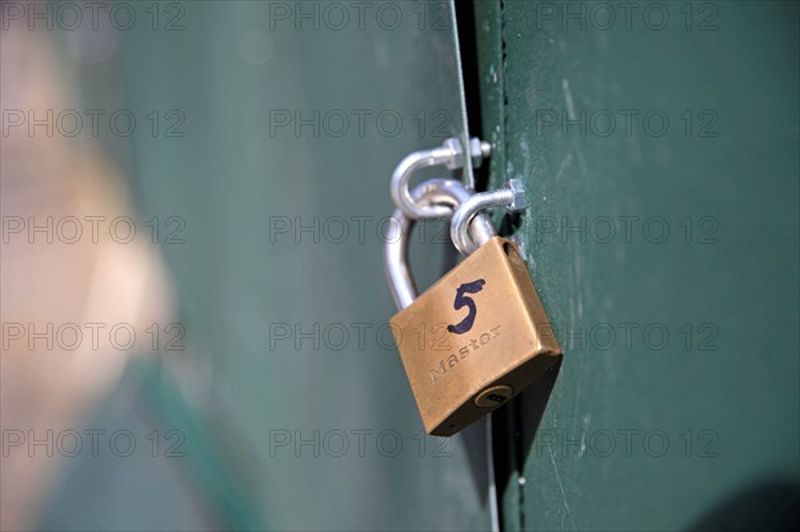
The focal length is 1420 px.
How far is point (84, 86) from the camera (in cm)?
44.0
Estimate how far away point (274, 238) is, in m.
0.456
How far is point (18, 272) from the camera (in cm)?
43.8
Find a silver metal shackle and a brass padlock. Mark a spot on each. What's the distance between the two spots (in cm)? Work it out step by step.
Silver metal shackle: at (406, 224), depth ≈ 43.3 cm
Brass padlock: at (472, 332), depth ≈ 38.8 cm
Offset across the image ≈ 3.6 cm
Depth offset = 43.3 - 38.8 = 4.5 cm
Total distance = √(offset across the image² + depth offset²) = √(3.6² + 4.5²) = 5.8 cm
